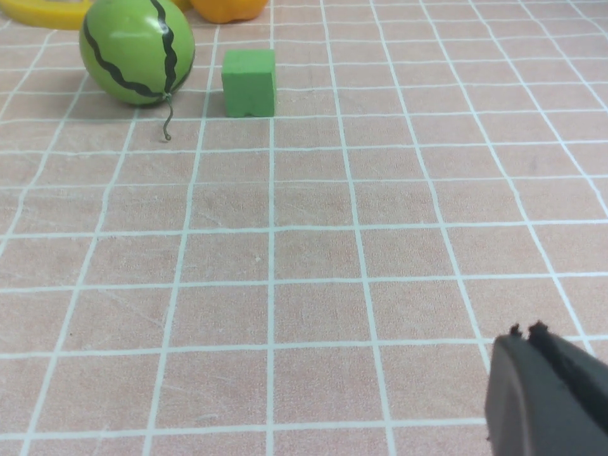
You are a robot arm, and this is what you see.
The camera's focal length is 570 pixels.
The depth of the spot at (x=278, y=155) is 38.1 centimetres.
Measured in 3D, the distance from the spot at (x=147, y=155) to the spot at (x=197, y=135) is 3.8 centimetres.
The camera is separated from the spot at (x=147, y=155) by 37.9 centimetres.
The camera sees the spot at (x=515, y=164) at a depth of 37.1 centimetres.
